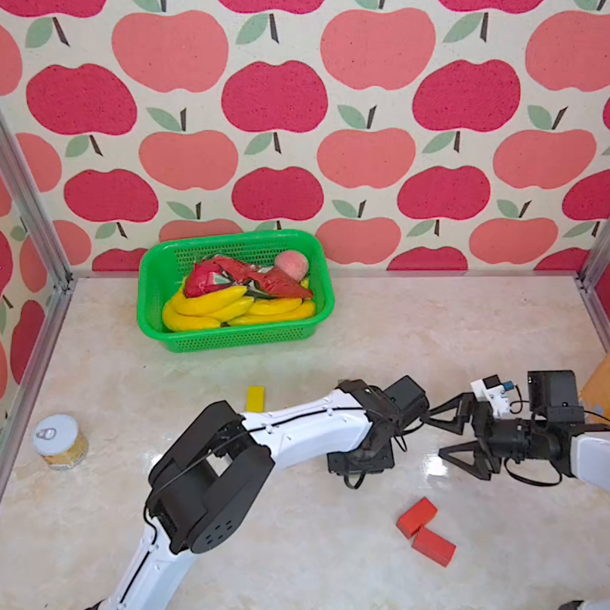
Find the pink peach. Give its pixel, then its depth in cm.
(295, 262), 115.6 cm
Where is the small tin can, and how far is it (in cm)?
(58, 438), 91.8 cm
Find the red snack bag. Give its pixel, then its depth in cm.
(221, 274), 109.9 cm
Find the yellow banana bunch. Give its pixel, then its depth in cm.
(218, 308), 106.4 cm
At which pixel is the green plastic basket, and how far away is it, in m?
(166, 261), 1.153 m
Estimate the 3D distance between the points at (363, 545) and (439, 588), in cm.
12.6
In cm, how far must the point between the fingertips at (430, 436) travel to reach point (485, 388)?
11.6
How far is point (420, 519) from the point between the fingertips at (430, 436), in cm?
13.1
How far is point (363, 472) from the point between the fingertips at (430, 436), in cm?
14.1
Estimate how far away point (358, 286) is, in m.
1.217
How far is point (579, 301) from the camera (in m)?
1.194
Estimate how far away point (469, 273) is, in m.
1.281
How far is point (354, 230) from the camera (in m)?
1.189
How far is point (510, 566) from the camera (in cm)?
84.5
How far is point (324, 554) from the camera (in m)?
0.856
